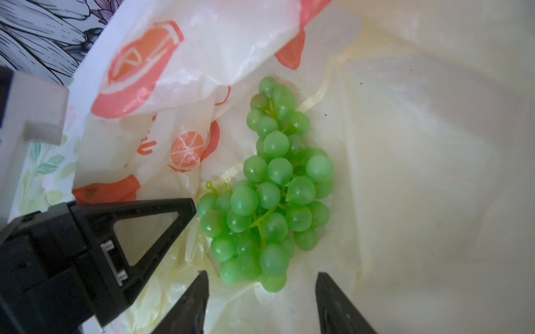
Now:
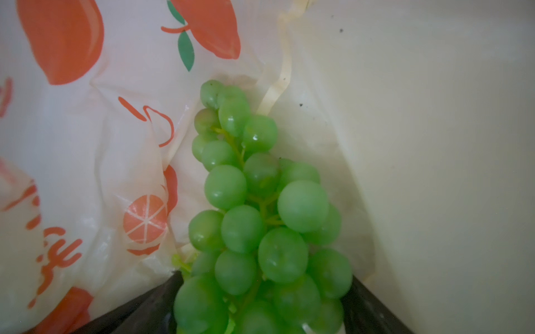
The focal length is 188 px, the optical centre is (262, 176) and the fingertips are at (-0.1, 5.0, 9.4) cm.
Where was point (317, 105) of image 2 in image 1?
[338, 120]
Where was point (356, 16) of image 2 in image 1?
[374, 78]
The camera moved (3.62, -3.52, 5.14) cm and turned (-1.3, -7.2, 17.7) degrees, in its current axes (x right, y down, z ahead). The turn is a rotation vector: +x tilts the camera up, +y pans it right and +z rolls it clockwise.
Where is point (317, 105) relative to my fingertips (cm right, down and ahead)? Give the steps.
In image 1: (338, 120)
Lens distortion: small, but non-square pixels can throw off triangulation
Estimated depth ≈ 10.6 cm
Right of the camera ≈ 3.1 cm
Down from the camera ≈ -3.8 cm
Offset = (right, down, depth) − fingertips = (3.1, -3.8, 10.6) − (-0.1, 5.0, 9.4) = (3.2, -8.8, 1.2) cm
Between the fingers? no
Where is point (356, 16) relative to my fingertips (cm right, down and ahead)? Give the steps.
In image 1: (374, 78)
Lens distortion: small, but non-square pixels can throw off triangulation
Estimated depth ≈ 9.9 cm
Right of the camera ≈ 5.0 cm
Down from the camera ≈ -7.9 cm
Offset = (right, down, depth) − fingertips = (5.0, -7.9, 9.9) − (-0.1, 5.0, 9.4) = (5.1, -12.9, 0.5) cm
Between the fingers? no
